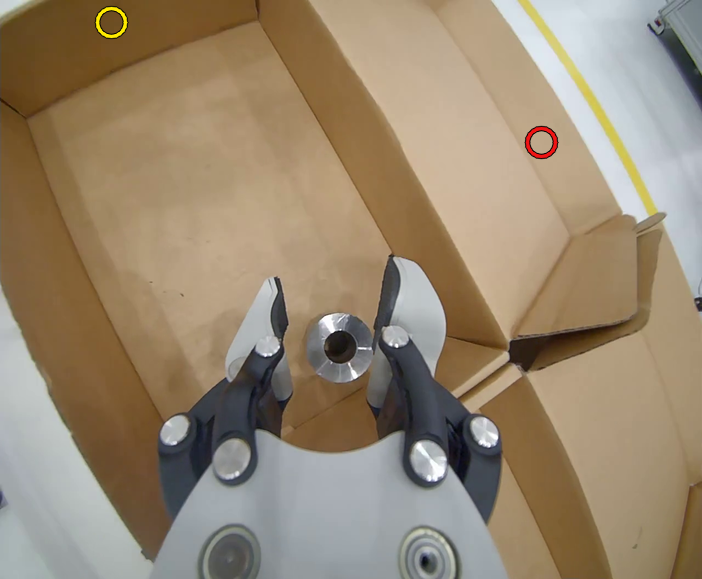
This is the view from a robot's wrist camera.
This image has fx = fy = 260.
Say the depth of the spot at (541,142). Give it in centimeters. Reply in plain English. From the viewpoint of this photo, the spot at (541,142) is 25.0cm away.
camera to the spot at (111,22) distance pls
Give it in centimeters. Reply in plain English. The spot at (111,22) lies at roughly 15.5cm from the camera.
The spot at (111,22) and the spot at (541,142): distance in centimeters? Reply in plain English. In the real scene, the spot at (111,22) and the spot at (541,142) are separated by 37.0cm, point to point.
